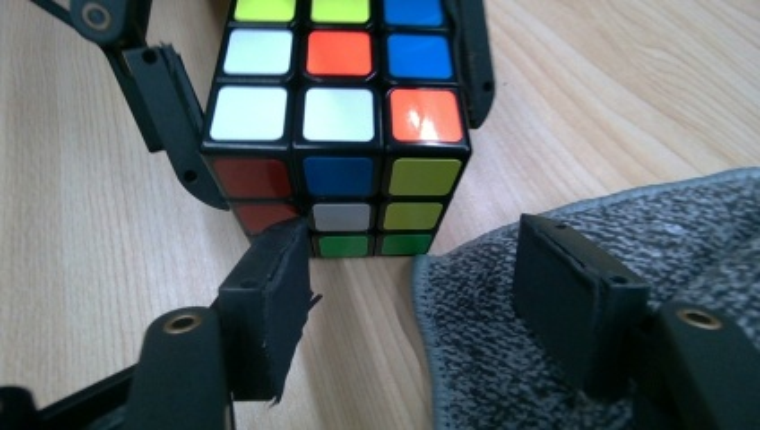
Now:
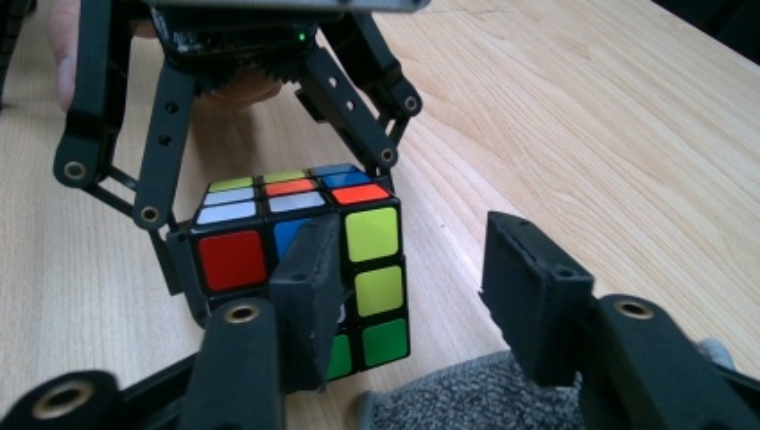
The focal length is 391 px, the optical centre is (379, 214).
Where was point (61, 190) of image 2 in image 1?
[69, 46]
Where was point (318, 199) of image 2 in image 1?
moved
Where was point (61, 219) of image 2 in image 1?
[71, 75]
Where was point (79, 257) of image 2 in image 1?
[93, 112]
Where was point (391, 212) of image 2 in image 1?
moved
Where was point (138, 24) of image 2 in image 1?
out of view
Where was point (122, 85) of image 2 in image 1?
out of view
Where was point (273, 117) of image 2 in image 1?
out of view
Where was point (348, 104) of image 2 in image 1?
out of view
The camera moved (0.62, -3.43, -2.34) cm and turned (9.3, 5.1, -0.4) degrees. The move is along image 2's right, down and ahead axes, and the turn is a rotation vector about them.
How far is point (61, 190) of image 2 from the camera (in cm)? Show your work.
In image 1: (69, 46)
Lens distortion: small
Corrected for the turn = (69, 46) rotated by (-9.3, -5.1, 0.4) degrees = (29, 105)
Shift in y = 105 - 190 = -85 px
Pixels from centre = 105 - 214 = -109 px
Depth = (focal length * move down - pixels from centre * move ahead) / shift = (391 * (-3.43) - (-109) * (-2.34)) / (-85) = (-1341.13 - 255.06) / (-85) = -1596.19 / (-85) = 18.8 cm
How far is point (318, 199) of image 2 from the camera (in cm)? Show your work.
In image 1: it moved, so can't triangulate
Depth ≈ 9.6 cm
